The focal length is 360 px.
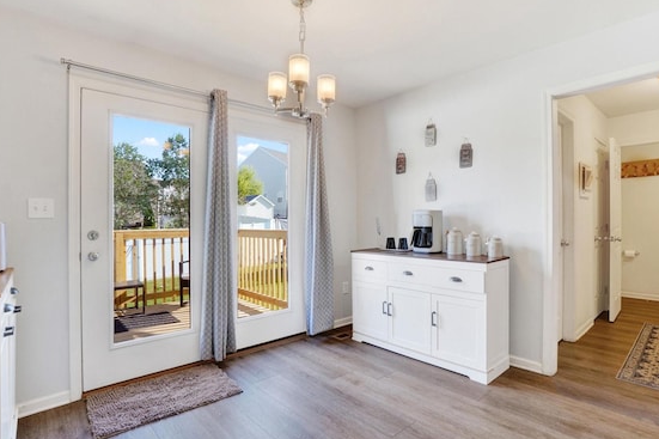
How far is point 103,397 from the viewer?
7.96 feet

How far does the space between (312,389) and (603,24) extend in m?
3.14

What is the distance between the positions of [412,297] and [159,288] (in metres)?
2.02

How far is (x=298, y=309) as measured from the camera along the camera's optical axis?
3.66 m

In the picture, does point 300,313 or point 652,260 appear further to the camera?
point 652,260

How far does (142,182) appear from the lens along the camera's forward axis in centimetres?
276

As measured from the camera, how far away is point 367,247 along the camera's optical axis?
4.06 meters

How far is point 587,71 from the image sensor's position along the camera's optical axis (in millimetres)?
2433

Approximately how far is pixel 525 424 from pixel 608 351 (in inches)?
67.2

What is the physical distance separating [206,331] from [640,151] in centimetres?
625

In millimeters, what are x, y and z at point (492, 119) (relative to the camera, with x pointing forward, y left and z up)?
(2950, -1369, 844)

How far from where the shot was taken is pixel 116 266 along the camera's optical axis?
8.70ft

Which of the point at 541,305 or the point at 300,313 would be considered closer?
the point at 541,305

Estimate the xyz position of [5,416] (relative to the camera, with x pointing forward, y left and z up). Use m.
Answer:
(1.57, 1.36, -0.83)

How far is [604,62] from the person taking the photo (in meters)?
2.36

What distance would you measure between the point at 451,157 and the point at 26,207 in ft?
10.4

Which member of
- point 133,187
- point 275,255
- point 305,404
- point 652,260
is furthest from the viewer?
point 652,260

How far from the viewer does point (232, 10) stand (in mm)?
2243

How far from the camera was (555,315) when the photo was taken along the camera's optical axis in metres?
2.67

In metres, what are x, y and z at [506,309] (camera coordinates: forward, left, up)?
(2.75, -1.39, -0.70)

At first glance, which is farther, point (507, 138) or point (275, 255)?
point (275, 255)

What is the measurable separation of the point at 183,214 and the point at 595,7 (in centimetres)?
317

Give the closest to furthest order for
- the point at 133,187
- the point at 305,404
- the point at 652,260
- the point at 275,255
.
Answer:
the point at 305,404, the point at 133,187, the point at 275,255, the point at 652,260
